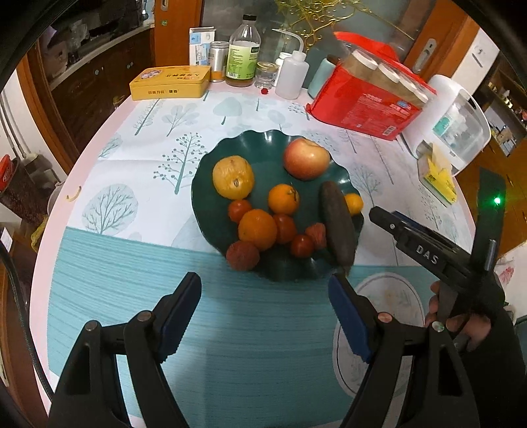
> If this shot were displayed mirrored, like a selfie preview, is the yellow fruit @ (233, 178) on the right or left of the blackened banana @ (338, 227)?
1) right
2) left
1
> If the camera swivels sideways, in which direction, left or right, does the yellow tin @ (170, 82) get centred before it is lost?
1) left
2) right
1
> Dragging the round placemat @ (389, 296) to the left in the image: toward the centre or away from the centre?
1) away from the centre
2) toward the centre
2
> Which half of the photo should I crop off to remove the part of the round placemat @ (389, 296), right or left?
1) right
2) left
1
> In pixel coordinates with the origin at the top-left and y increasing downward, which has the smaller y value: the apple @ (306, 159) or the blackened banana @ (338, 227)?
1) the blackened banana
2) the apple
2
> With the camera turning rightward, would whatever is at the centre of the current view leave the shot later or earlier than the small orange @ (354, 204)?
1) earlier
2) later
1
